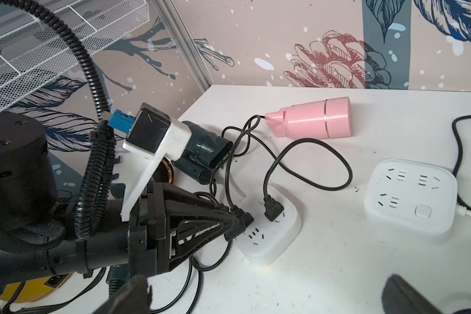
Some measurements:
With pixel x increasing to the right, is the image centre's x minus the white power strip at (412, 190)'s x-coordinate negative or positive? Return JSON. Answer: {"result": "negative"}
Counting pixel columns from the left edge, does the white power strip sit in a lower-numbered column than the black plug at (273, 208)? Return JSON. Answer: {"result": "no"}
